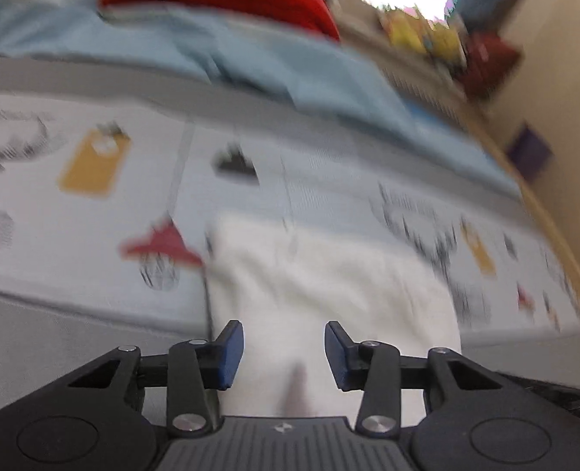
In camera coordinates, the point at 270,387 has a depth of 183 mm.
The range from the camera to the point at 444,304 is 294 mm.
The picture puts the point at 439,66 at a depth of 1203 mm.
From the camera's viewpoint, the farther of the point at 119,19 and the point at 76,254 is the point at 119,19.
